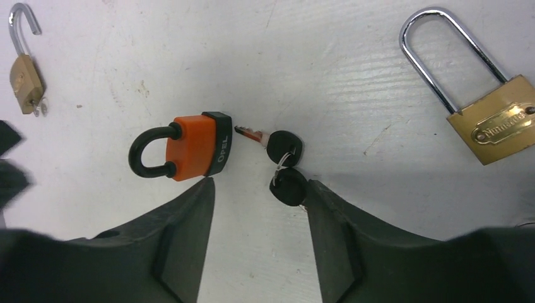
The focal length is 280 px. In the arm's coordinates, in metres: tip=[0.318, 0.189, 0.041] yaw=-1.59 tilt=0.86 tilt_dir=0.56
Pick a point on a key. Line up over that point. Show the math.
Key: pixel (281, 143)
Where the gripper would land: (283, 173)
Offset right in the image ~ -0.003 m
Offset up in the image ~ 0.018 m
Image right, in the arm's axes = (cos(yaw), sin(yaw)) = (cos(-1.59), sin(-1.59)) = (-0.019, -1.000)
Image up, in the arm's axes = (-sin(yaw), cos(yaw)) = (1.000, -0.019)
Move = offset right * image right + offset up * image up = -0.003 * (-0.019, -1.000) + 0.018 * (1.000, -0.019) = (0.018, 0.003) m
Goal = tip + move = (0.318, 0.189) + (0.018, 0.003) = (0.336, 0.192) m
Length of the move = sqrt(0.018**2 + 0.003**2) = 0.018 m
Lined up before moving (within 0.02 m)? 0.018 < 0.02, so yes
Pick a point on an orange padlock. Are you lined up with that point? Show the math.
Orange padlock: pixel (197, 135)
Where the gripper would land: (283, 173)
Offset right in the image ~ -0.049 m
Offset up in the image ~ 0.023 m
Image right, in the arm's axes = (cos(yaw), sin(yaw)) = (cos(-1.59), sin(-1.59)) = (-0.019, -1.000)
Image up, in the arm's axes = (-sin(yaw), cos(yaw)) = (1.000, -0.019)
Move = offset right * image right + offset up * image up = -0.049 * (-0.019, -1.000) + 0.023 * (1.000, -0.019) = (0.024, 0.049) m
Goal = tip + move = (0.318, 0.189) + (0.024, 0.049) = (0.342, 0.238) m
Length of the move = sqrt(0.024**2 + 0.049**2) = 0.055 m
Lined up (within 0.02 m)? 0.055 >= 0.02, so no
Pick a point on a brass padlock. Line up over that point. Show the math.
Brass padlock: pixel (493, 123)
Where the gripper would land: (283, 173)
Offset right in the image ~ 0.099 m
Offset up in the image ~ 0.036 m
Image right, in the arm's axes = (cos(yaw), sin(yaw)) = (cos(-1.59), sin(-1.59)) = (-0.019, -1.000)
Image up, in the arm's axes = (-sin(yaw), cos(yaw)) = (1.000, -0.019)
Move = offset right * image right + offset up * image up = 0.099 * (-0.019, -1.000) + 0.036 * (1.000, -0.019) = (0.034, -0.100) m
Goal = tip + move = (0.318, 0.189) + (0.034, -0.100) = (0.352, 0.089) m
Length of the move = sqrt(0.034**2 + (-0.100)**2) = 0.106 m
Lined up before moving (within 0.02 m)? 0.106 >= 0.02, so no
